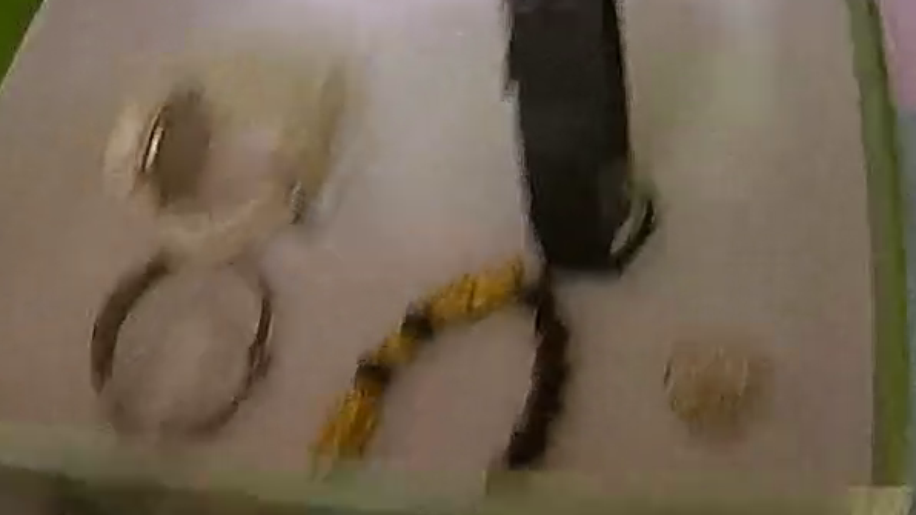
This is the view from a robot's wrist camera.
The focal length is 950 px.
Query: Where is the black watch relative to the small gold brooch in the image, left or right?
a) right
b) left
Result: b
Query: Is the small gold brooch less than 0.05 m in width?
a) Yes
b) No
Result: a
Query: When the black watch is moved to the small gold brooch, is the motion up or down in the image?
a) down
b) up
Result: a
